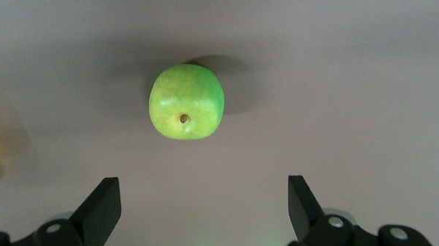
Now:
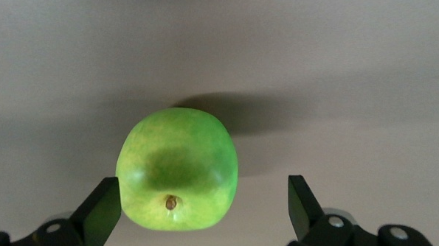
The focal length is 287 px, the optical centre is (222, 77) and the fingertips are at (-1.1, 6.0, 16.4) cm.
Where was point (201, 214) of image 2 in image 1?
[201, 125]
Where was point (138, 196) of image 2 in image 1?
[164, 113]
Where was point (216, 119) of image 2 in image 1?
[211, 71]
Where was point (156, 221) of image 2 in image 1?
[174, 130]
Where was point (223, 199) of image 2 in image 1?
[215, 116]
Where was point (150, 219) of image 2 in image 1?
[171, 129]
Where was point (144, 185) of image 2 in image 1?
[168, 107]
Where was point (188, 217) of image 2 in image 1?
[193, 127]
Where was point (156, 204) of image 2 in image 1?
[175, 119]
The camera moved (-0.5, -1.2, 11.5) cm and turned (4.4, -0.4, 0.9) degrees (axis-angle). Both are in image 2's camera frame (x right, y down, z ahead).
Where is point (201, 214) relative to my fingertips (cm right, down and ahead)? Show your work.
In image 1: (201, 125)
Lens distortion: small
Corrected for the turn = (201, 125) rotated by (-4.4, 0.4, -0.9) degrees = (204, 148)
Disparity in y = 148 - 214 = -66 px
Pixels from centre = 148 - 77 = 71 px
Depth = (focal length * move down - pixels from centre * move ahead) / disparity = (287 * (-1.2) - 71 * 11.5) / (-66) = (-344.4 - 816.5) / (-66) = -1160.9 / (-66) = 17.6 cm
Right of the camera = (x - centre x) * depth / focal length = (201 - 222) * 17.6 / 287 = -1.3 cm
Down from the camera = (y - centre y) * depth / focal length = (214 - 77) * 17.6 / 287 = 8.4 cm
From the fingertips = (right, down, depth) - fingertips = (-1.3, 8.4, 17.6) - (-1.1, 6.0, 16.4) = (-0.2, 2.4, 1.2) cm
Would the fingertips close on that exact spot? no
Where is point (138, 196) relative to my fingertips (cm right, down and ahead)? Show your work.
In image 1: (164, 113)
Lens distortion: small
Corrected for the turn = (164, 113) rotated by (-4.4, 0.4, -0.9) degrees = (166, 136)
Disparity in y = 136 - 196 = -60 px
Pixels from centre = 136 - 77 = 59 px
Depth = (focal length * move down - pixels from centre * move ahead) / disparity = (287 * (-1.2) - 59 * 11.5) / (-60) = (-344.4 - 678.5) / (-60) = -1022.9 / (-60) = 17.0 cm
Right of the camera = (x - centre x) * depth / focal length = (138 - 222) * 17.0 / 287 = -5.0 cm
Down from the camera = (y - centre y) * depth / focal length = (196 - 77) * 17.0 / 287 = 7.0 cm
From the fingertips = (right, down, depth) - fingertips = (-5.0, 7.0, 17.0) - (-1.1, 6.0, 16.4) = (-3.9, 1.0, 0.6) cm
Would the fingertips close on that exact spot? maybe
